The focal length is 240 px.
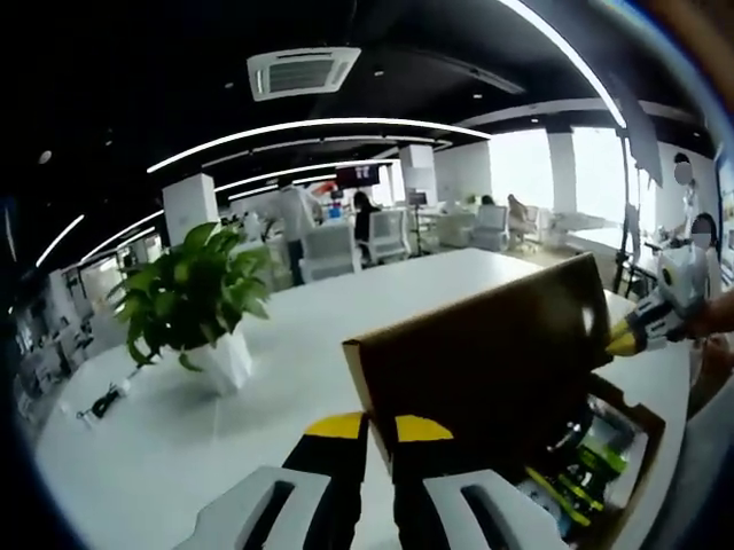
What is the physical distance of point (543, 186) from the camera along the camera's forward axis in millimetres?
3400

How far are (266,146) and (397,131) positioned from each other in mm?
2730

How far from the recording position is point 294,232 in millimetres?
2394

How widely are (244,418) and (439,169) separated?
259.18 inches

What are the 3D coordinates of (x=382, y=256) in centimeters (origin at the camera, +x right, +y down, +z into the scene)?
(2.7, -47.6, 252.8)

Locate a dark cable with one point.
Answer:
(106, 401)

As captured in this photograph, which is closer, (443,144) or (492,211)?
(492,211)

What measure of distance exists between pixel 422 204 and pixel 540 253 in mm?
2160

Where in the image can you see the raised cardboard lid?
[487,355]

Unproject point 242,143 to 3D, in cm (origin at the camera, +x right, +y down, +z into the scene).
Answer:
(-259.2, -297.5, 331.2)

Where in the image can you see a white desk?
[173,446]

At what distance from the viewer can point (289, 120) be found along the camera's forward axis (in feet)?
9.86

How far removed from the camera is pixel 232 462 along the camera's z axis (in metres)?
0.26

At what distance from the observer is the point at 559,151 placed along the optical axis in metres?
2.81

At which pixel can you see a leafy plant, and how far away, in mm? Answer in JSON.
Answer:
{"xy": [189, 292], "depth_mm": 306}

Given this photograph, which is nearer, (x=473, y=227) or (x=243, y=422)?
(x=243, y=422)

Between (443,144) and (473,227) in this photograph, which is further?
(443,144)

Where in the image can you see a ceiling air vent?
[302, 71]

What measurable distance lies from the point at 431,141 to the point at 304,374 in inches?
232.15

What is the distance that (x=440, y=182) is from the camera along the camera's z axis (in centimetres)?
562.7

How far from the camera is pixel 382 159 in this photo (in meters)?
5.51

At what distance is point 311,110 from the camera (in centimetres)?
288.7
